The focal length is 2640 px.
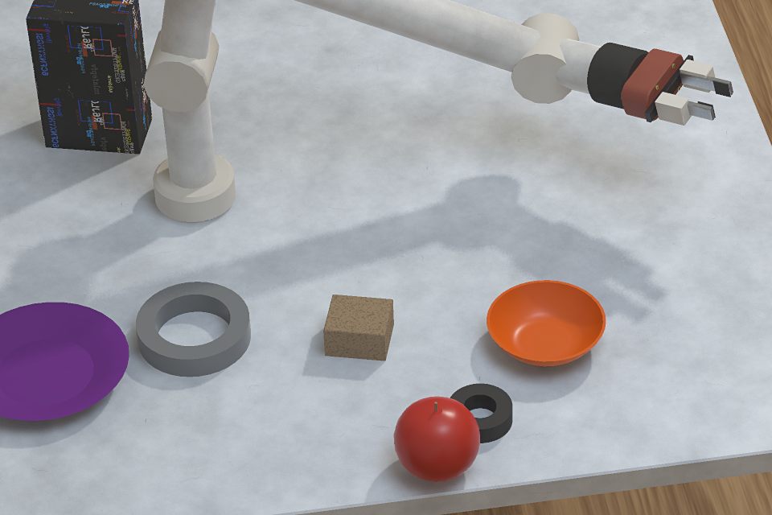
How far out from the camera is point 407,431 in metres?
2.463

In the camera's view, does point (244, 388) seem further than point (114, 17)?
No

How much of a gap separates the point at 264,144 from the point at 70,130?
0.212 m

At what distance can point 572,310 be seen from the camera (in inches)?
104.44

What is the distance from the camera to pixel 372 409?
8.448 feet

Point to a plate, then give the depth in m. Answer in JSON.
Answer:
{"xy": [57, 360], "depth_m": 2.636}

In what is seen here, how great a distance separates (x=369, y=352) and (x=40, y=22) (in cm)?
51.2

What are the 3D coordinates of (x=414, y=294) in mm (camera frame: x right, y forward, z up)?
(29, 2697, -38)

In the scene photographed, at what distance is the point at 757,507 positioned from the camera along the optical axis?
11.065ft

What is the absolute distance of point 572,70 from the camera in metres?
2.715

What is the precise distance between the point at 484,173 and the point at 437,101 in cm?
13.5

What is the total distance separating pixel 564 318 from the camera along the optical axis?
104.51 inches

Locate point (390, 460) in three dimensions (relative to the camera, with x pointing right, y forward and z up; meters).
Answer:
(0.004, 2.523, -0.194)

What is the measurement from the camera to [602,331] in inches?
102.40

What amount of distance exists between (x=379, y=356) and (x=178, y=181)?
0.319 metres

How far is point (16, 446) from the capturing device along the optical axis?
8.379 ft

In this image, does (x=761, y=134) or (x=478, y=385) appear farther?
(x=761, y=134)

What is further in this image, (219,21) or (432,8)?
(219,21)
